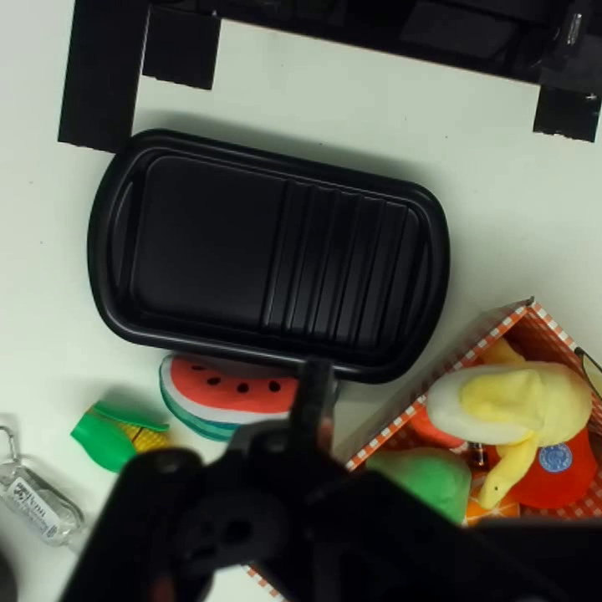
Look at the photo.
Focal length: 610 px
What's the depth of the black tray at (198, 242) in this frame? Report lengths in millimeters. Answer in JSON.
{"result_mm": 455}
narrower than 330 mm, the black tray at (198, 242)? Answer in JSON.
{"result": true}
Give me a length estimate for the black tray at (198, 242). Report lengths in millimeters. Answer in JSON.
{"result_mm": 259}
